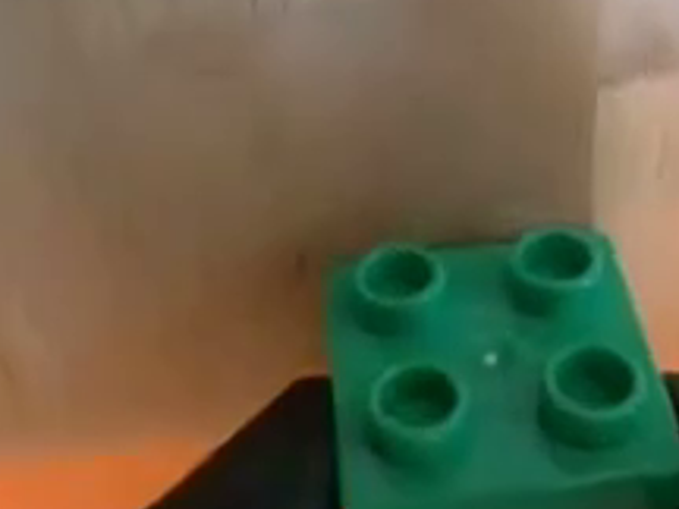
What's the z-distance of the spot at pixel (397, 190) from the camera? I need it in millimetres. 106
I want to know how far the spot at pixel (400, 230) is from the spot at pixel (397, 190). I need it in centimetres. 0.6
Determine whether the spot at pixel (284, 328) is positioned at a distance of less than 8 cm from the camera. No.
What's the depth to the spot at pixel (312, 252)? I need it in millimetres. 111
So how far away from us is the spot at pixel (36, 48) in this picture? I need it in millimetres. 92
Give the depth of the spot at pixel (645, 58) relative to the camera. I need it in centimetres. 9.9
